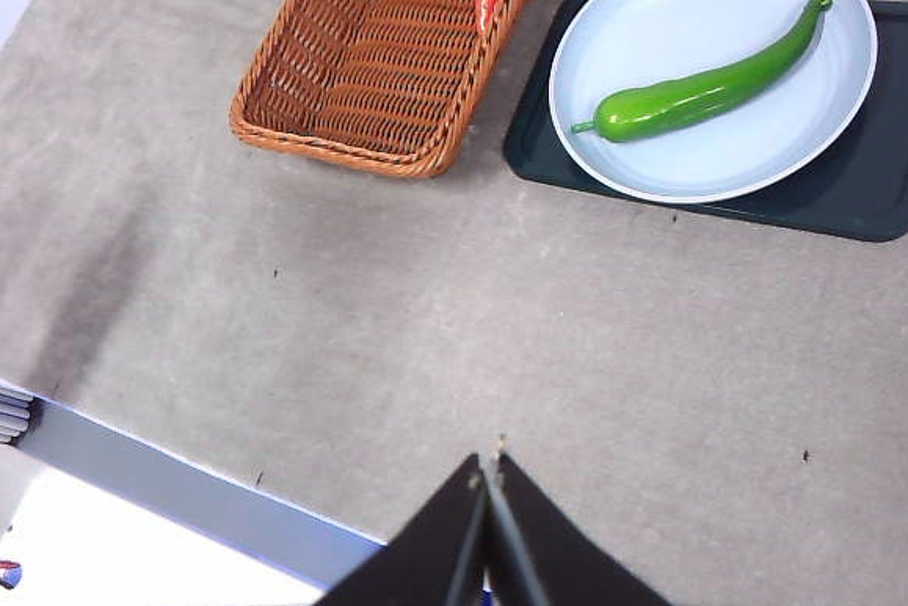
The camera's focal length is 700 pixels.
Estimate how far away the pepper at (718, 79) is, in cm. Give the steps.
Actual size: about 14.2 cm
Opposite edges: (601, 136), (815, 33)
Size in pixels = sqrt((815 - 601)^2 + (136 - 33)^2) = 237 px
Distance = focal length * actual size / size in pixels = 700 * 14.2 / 237 = 41.9 cm
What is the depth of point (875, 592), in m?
0.35
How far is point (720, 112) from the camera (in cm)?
45.1
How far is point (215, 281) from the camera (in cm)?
55.8
